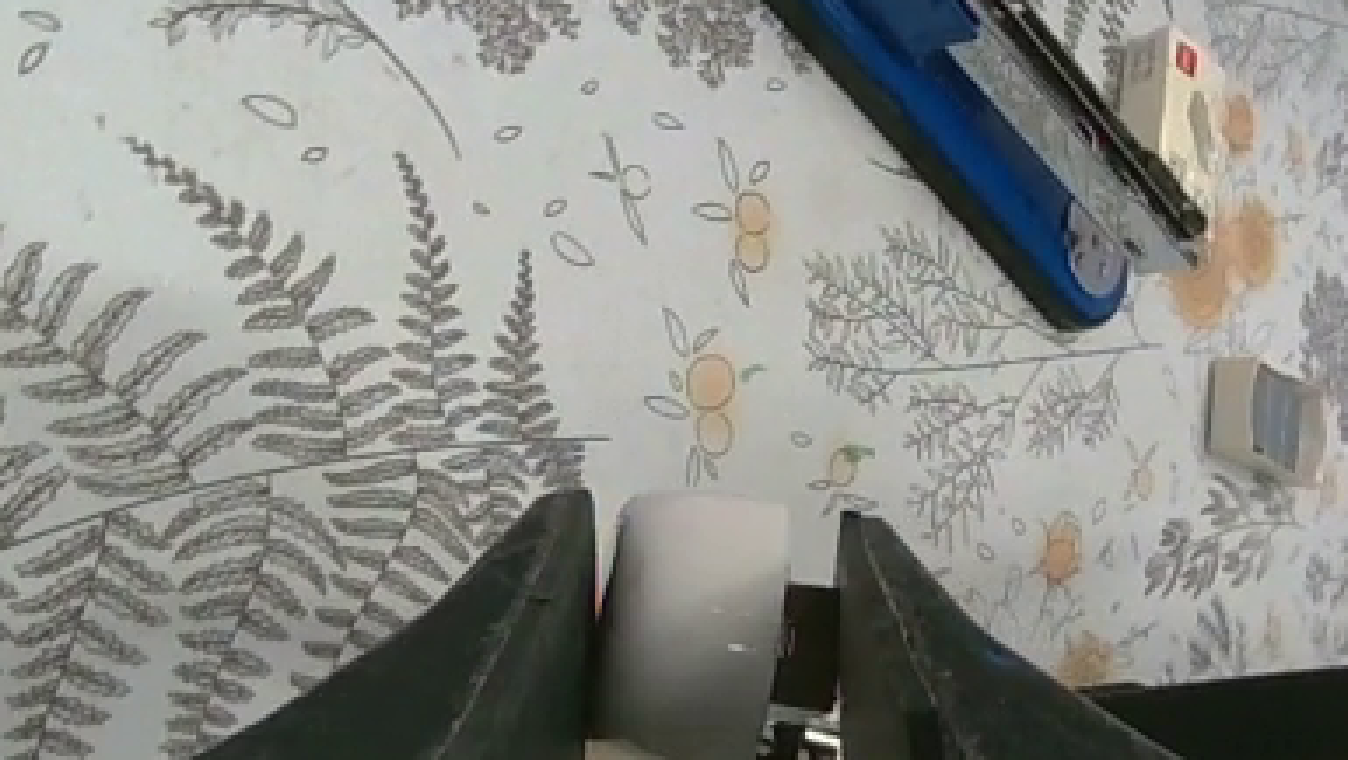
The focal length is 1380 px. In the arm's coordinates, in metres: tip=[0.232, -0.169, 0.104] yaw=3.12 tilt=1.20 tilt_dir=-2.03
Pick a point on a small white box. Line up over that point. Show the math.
Small white box: at (1164, 78)
Going straight down, the gripper lands at: (305, 538)
Offset right in the picture ≈ 0.234 m
Offset up in the picture ≈ 0.126 m
Picture right, in the arm's axes = (cos(yaw), sin(yaw)) = (cos(3.12), sin(3.12)) = (-1.000, 0.022)
Picture up, in the arm's axes = (-sin(yaw), cos(yaw)) = (-0.022, -1.000)
Move = offset right * picture right + offset up * picture up = 0.234 * (-1.000, 0.022) + 0.126 * (-0.022, -1.000) = (-0.237, -0.121) m
Target = tip + move = (0.232, -0.169) + (-0.237, -0.121) = (-0.005, -0.290) m
Length of the move = sqrt((-0.237)^2 + (-0.121)^2) = 0.266 m
Lined up before the move (within 0.02 m)? 0.266 >= 0.02, so no
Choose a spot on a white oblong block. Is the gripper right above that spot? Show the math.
White oblong block: at (698, 579)
Going straight down, the gripper lands at: (305, 538)
Offset right in the picture ≈ -0.016 m (measured parallel to the ground, though from here the point appears right of the landing spot)
Offset up in the picture ≈ -0.004 m
Picture right, in the arm's axes = (cos(yaw), sin(yaw)) = (cos(3.12), sin(3.12)) = (-1.000, 0.022)
Picture up, in the arm's axes = (-sin(yaw), cos(yaw)) = (-0.022, -1.000)
Move = offset right * picture right + offset up * picture up = -0.016 * (-1.000, 0.022) + (-0.004) * (-0.022, -1.000) = (0.016, 0.004) m
Target = tip + move = (0.232, -0.169) + (0.016, 0.004) = (0.248, -0.165) m
Length of the move = sqrt(0.016^2 + 0.004^2) = 0.016 m
Lined up (within 0.02 m)? 0.016 < 0.02, so yes
